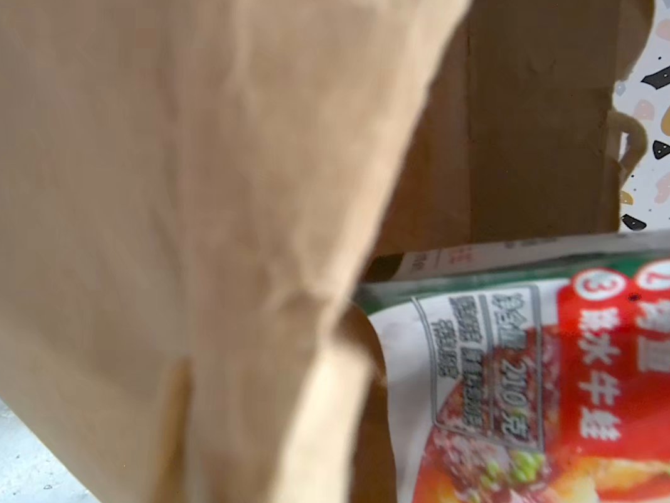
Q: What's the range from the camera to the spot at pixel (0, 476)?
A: About 26.5 cm
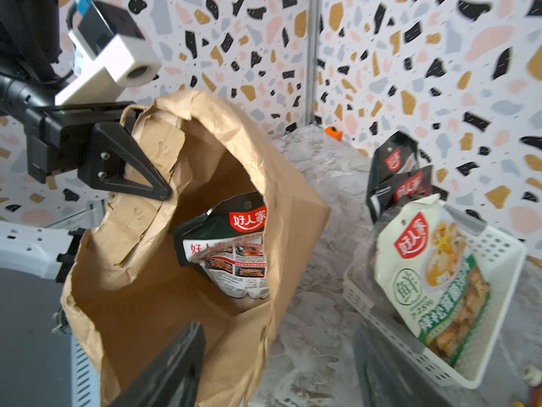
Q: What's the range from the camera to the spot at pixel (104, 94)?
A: About 21.9 cm
